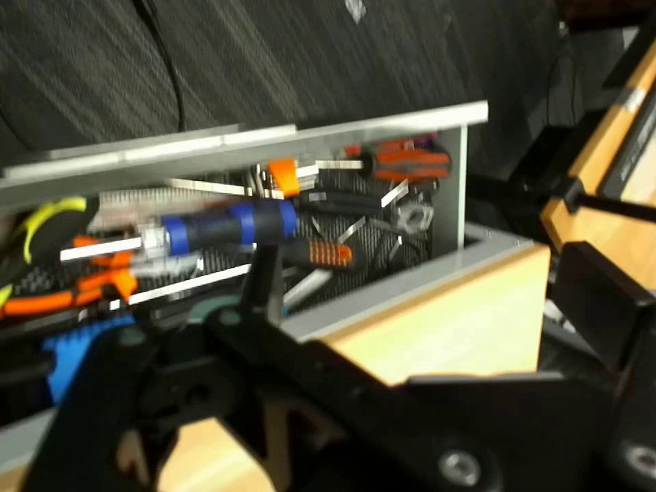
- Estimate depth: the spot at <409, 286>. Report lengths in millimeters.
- 467mm.
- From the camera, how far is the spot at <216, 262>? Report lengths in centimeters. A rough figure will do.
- 41cm.
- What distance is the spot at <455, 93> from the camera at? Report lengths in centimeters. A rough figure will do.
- 162cm.
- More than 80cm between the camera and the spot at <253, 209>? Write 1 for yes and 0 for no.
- 0
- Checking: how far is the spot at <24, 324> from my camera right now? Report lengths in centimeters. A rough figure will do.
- 33cm.
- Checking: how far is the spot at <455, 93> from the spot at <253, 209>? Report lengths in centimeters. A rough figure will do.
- 139cm.
